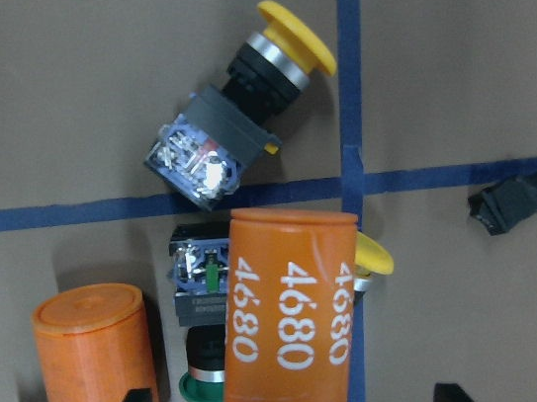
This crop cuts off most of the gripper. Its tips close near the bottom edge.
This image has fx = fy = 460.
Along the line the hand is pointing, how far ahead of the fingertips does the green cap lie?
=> 4.1 cm
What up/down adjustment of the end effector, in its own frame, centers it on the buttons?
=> Up by 8.8 cm
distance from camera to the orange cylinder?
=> 14.2 cm
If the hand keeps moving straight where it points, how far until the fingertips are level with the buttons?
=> 2.5 cm
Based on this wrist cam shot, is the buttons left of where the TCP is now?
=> Yes
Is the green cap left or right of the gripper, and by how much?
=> Left by 3.7 cm
